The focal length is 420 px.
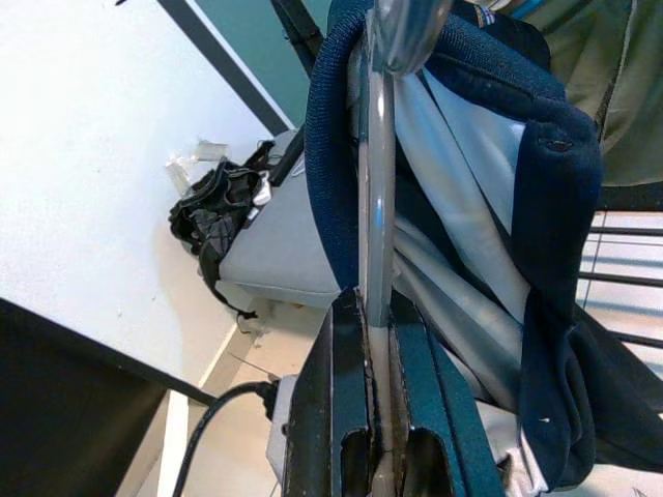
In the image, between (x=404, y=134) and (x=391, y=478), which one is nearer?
(x=391, y=478)

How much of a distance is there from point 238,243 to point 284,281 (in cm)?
24.6

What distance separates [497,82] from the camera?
10.7cm

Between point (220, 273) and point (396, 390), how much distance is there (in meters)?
1.13

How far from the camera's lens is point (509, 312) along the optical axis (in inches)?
4.98

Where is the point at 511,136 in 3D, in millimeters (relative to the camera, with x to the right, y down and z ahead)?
(48, -29, 110)

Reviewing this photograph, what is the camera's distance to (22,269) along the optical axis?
3.240ft

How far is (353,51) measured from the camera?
0.10 meters

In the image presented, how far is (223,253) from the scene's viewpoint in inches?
44.95

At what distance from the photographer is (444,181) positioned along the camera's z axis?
11.4 cm

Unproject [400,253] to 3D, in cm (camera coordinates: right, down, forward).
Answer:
(2.1, 0.3, 12.7)

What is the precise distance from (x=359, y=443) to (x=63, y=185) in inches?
45.85

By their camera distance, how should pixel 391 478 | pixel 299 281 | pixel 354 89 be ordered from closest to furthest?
pixel 391 478
pixel 354 89
pixel 299 281

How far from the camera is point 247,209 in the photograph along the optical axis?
45.80 inches

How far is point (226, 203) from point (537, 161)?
1.08 metres

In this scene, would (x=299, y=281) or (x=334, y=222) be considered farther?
(x=299, y=281)

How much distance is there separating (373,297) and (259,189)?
1.13 metres

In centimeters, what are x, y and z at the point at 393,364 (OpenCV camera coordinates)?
(1.2, 2.3, 8.0)

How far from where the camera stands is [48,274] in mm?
1027

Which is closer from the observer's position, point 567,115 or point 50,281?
point 567,115

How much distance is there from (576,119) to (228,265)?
42.05 inches

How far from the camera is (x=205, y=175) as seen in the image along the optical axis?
117.5 centimetres

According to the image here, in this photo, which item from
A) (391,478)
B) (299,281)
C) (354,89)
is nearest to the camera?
(391,478)
